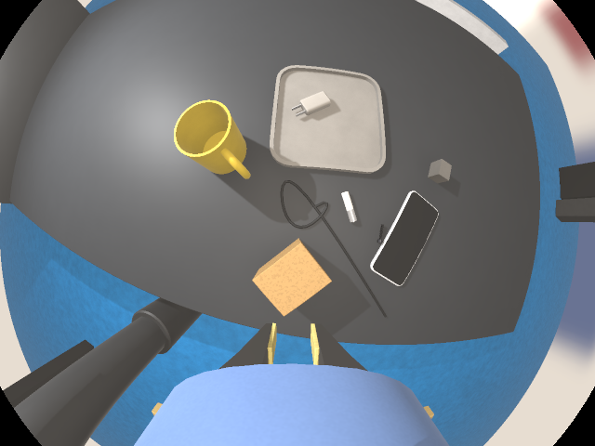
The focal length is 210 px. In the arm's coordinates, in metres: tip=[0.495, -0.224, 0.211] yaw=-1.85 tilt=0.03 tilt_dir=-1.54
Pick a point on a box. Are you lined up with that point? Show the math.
Box: at (291, 278)
Where the gripper would land: (291, 280)
Gap right in the image ≈ 0.000 m
Gap up in the image ≈ 0.002 m
Image right, in the arm's axes = (cos(yaw), sin(yaw)) = (cos(-1.85), sin(-1.85)) = (-0.276, -0.961)
Image up, in the arm's axes = (-sin(yaw), cos(yaw)) = (0.961, -0.276)
Move = gap right * image right + gap up * image up = 0.000 * (-0.276, -0.961) + 0.002 * (0.961, -0.276) = (0.002, -0.001) m
Target = tip + move = (0.495, -0.224) + (0.002, -0.001) = (0.497, -0.225) m
Length of the move = sqrt(0.002^2 + (-0.001)^2) = 0.002 m
Lined up (within 0.02 m)? 0.002 < 0.02, so yes
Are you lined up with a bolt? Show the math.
Bolt: at (380, 234)
Where the gripper would land: (291, 280)
Gap right in the image ≈ 0.132 m
Gap up in the image ≈ 0.050 m
Image right, in the arm's axes = (cos(yaw), sin(yaw)) = (cos(-1.85), sin(-1.85)) = (-0.276, -0.961)
Image up, in the arm's axes = (-sin(yaw), cos(yaw)) = (0.961, -0.276)
Move = gap right * image right + gap up * image up = 0.132 * (-0.276, -0.961) + 0.050 * (0.961, -0.276) = (0.012, -0.141) m
Target = tip + move = (0.495, -0.224) + (0.012, -0.141) = (0.507, -0.365) m
Length of the move = sqrt(0.012^2 + (-0.141)^2) = 0.142 m
Lined up (within 0.02 m)? 0.142 >= 0.02, so no
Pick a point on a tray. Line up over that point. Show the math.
Tray: at (331, 127)
Where the gripper would land: (291, 280)
Gap right in the image ≈ 0.058 m
Gap up in the image ≈ 0.211 m
Image right, in the arm's axes = (cos(yaw), sin(yaw)) = (cos(-1.85), sin(-1.85)) = (-0.276, -0.961)
Image up, in the arm's axes = (-sin(yaw), cos(yaw)) = (0.961, -0.276)
Move = gap right * image right + gap up * image up = 0.058 * (-0.276, -0.961) + 0.211 * (0.961, -0.276) = (0.187, -0.114) m
Target = tip + move = (0.495, -0.224) + (0.187, -0.114) = (0.682, -0.338) m
Length of the move = sqrt(0.187^2 + (-0.114)^2) = 0.219 m
Lined up before the move (within 0.02 m)? 0.219 >= 0.02, so no
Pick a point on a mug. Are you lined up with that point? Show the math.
Mug: at (206, 134)
Where the gripper would land: (291, 280)
Gap right in the image ≈ -0.128 m
Gap up in the image ≈ 0.195 m
Image right, in the arm's axes = (cos(yaw), sin(yaw)) = (cos(-1.85), sin(-1.85)) = (-0.276, -0.961)
Image up, in the arm's axes = (-sin(yaw), cos(yaw)) = (0.961, -0.276)
Move = gap right * image right + gap up * image up = -0.128 * (-0.276, -0.961) + 0.195 * (0.961, -0.276) = (0.223, 0.069) m
Target = tip + move = (0.495, -0.224) + (0.223, 0.069) = (0.718, -0.155) m
Length of the move = sqrt(0.223^2 + 0.069^2) = 0.233 m
Lined up (within 0.02 m)? 0.233 >= 0.02, so no
